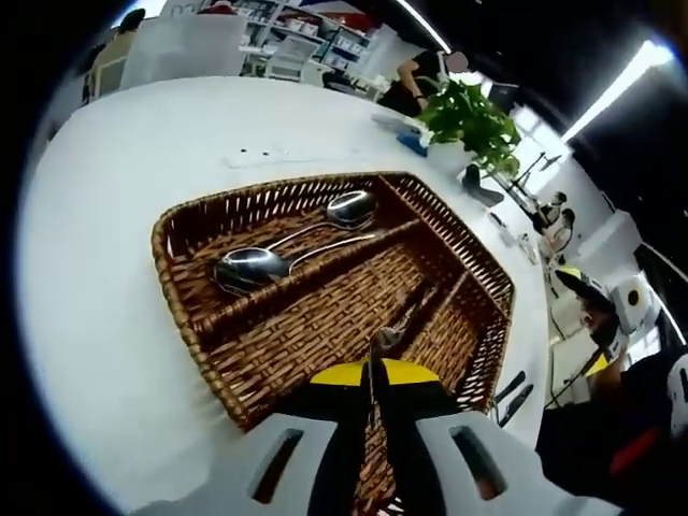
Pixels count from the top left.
point (449, 225) vs point (479, 359) closest:
Point (479, 359)
point (188, 216) range from camera:
11.8 cm
line length point (479, 359) to point (449, 225):
20.4 cm
point (239, 154) range from camera:
24.3 cm
estimated depth of point (256, 387):
11.5 cm
distance from point (239, 154) to point (256, 387):
27.7 cm
camera depth of point (221, 292):
13.7 cm
